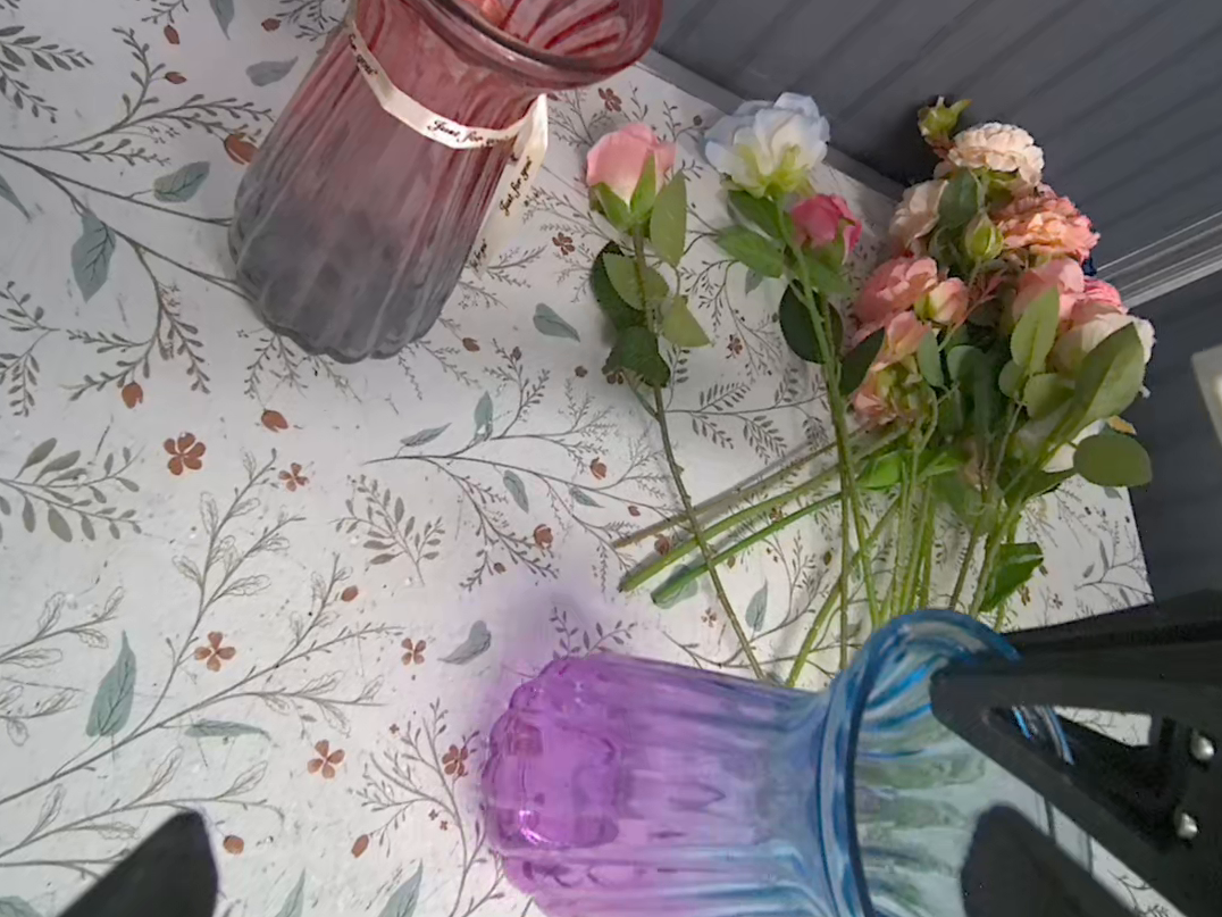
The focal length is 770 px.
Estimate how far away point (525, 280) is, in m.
0.451
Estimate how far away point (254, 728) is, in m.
0.312
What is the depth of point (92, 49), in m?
0.360
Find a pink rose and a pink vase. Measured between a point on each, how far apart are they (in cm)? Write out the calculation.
Pink rose: pixel (630, 147), depth ≈ 46.8 cm
Pink vase: pixel (510, 0), depth ≈ 26.7 cm
Gap in the image plane ≈ 5.6 cm
Depth gap = 46.8 − 26.7 = 20.1 cm
Total distance = √(gap in the image plane² + depth gap²) = √(5.6² + 20.1²) = 20.9 cm
